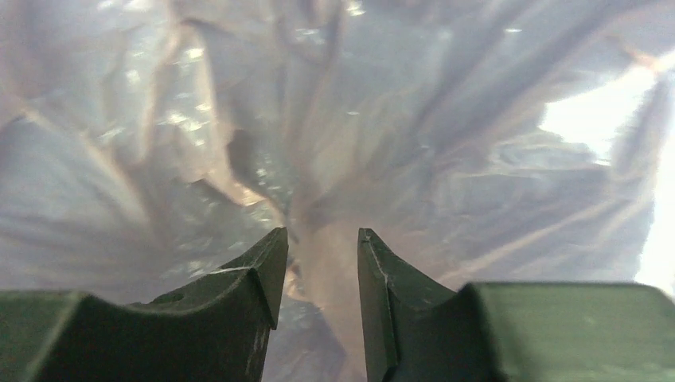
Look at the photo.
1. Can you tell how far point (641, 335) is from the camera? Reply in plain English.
The depth of point (641, 335) is 3.1 centimetres.
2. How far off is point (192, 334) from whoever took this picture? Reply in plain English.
Seen from the camera, point (192, 334) lies at a depth of 5.1 centimetres.
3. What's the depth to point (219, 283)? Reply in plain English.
In camera coordinates, point (219, 283) has a depth of 8.5 centimetres.
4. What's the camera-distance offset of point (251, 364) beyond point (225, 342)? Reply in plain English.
How much farther point (251, 364) is than point (225, 342) from the camera: 2.2 centimetres.
